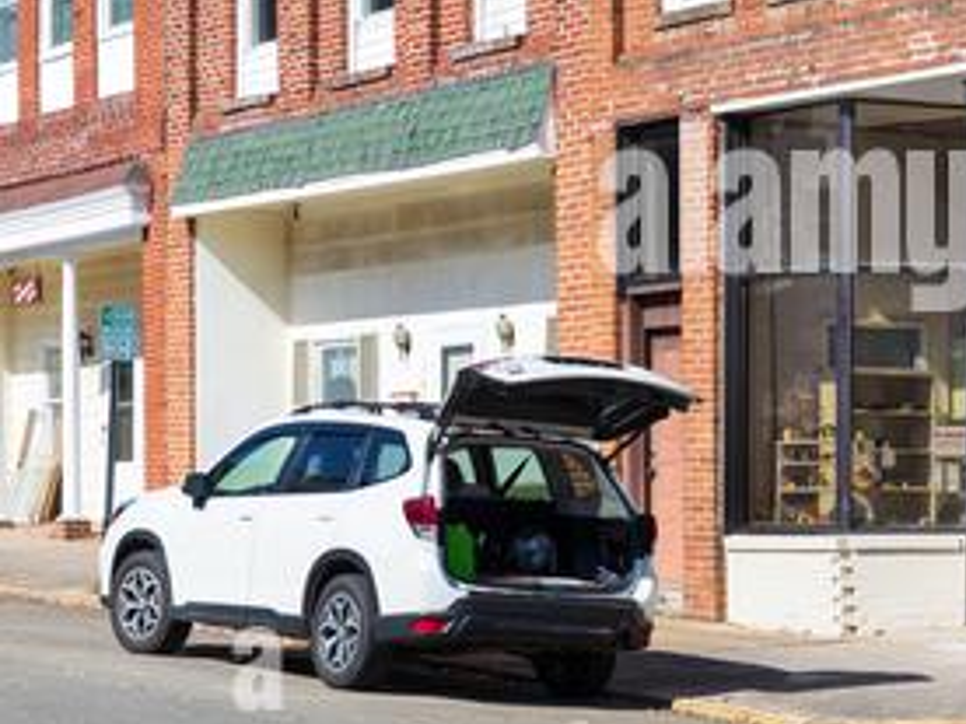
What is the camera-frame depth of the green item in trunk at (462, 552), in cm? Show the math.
Opposite edges: (459, 522), (461, 581)
True size across the line of sight ≈ 33.2 cm
Size in the image = √((461 - 459)² + (581 - 522)²) = 59 px
Focal length ≈ 2880 px
Distance = focal length · true size / size in the image = 2880 · 33.2 / 59 = 1620.6 cm
